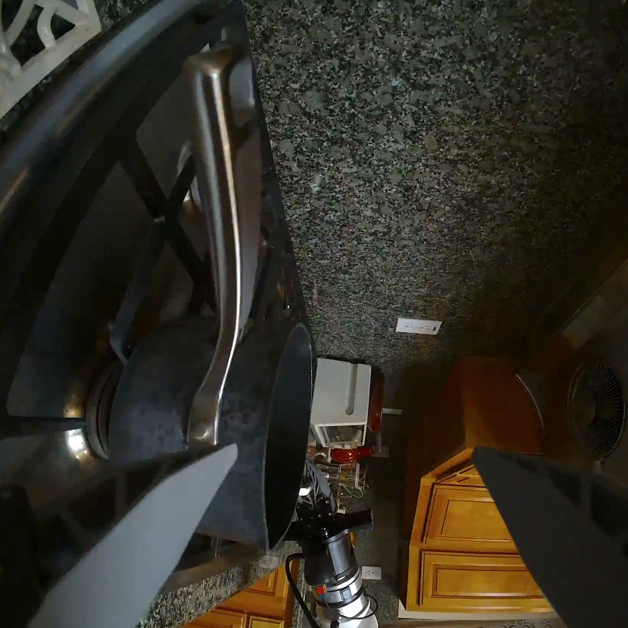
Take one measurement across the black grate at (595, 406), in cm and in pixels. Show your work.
Actual size ≈ 20.6 cm
Endpoints: (587, 361), (604, 457)
Apparent size = √((604 − 587)² + (457 − 361)²) = 97 px
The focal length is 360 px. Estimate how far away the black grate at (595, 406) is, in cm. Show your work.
Depth = focal length × actual size / apparent size = 360 × 20.6 / 97 = 76.5 cm
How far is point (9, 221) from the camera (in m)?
0.136
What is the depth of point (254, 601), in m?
1.396
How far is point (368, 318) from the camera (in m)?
0.950
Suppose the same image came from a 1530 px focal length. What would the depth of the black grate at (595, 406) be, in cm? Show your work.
Depth = focal length × actual size / apparent size = 1530 × 20.6 / 97 = 324.9 cm
